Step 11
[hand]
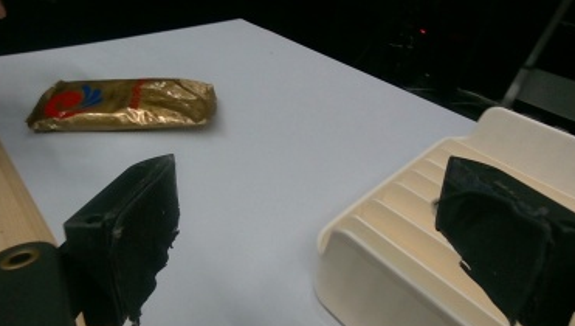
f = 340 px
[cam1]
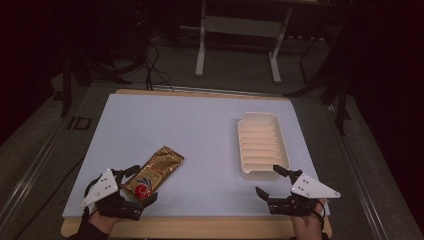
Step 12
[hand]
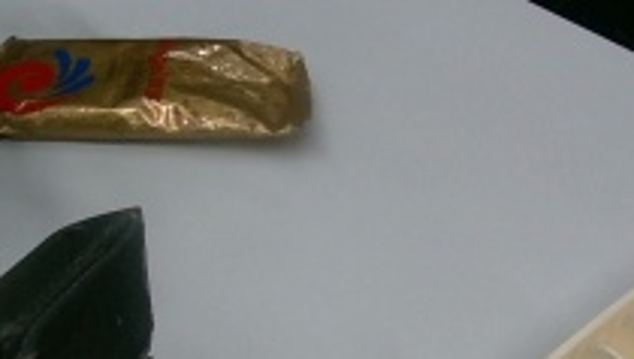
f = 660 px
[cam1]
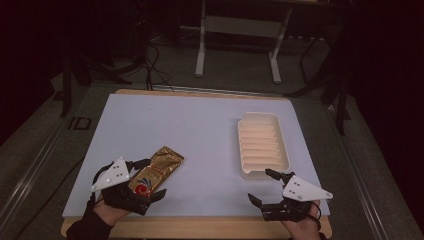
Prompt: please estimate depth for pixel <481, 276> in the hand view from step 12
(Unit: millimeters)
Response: 321

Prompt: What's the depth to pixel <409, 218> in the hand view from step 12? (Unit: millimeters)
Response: 351

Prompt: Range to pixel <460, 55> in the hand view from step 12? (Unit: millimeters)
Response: 501

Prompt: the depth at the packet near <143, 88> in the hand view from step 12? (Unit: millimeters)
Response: 384

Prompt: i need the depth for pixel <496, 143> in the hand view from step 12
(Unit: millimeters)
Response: 413

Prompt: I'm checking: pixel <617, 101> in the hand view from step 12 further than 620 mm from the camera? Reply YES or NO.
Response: NO

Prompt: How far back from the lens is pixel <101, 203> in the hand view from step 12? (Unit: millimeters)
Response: 343

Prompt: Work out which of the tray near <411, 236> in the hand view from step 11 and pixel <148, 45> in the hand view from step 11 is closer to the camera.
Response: tray near <411, 236> in the hand view from step 11

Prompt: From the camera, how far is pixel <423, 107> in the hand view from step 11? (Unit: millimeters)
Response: 501

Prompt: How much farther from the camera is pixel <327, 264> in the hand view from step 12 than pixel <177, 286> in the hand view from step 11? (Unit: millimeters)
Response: 86

